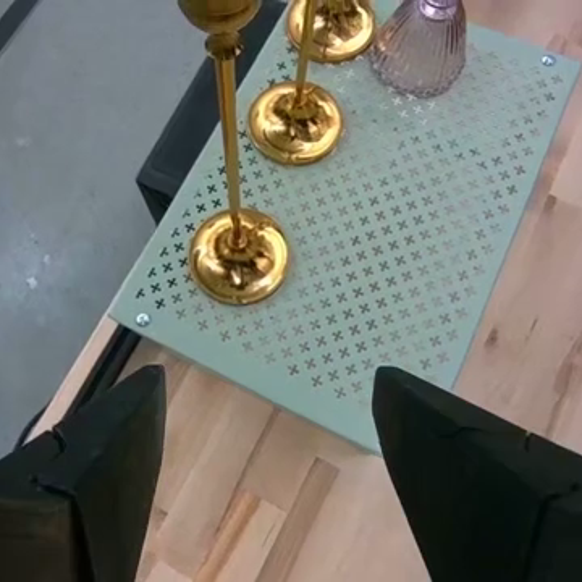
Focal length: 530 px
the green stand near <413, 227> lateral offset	4.5 inches to the right
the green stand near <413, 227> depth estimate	13.8 inches
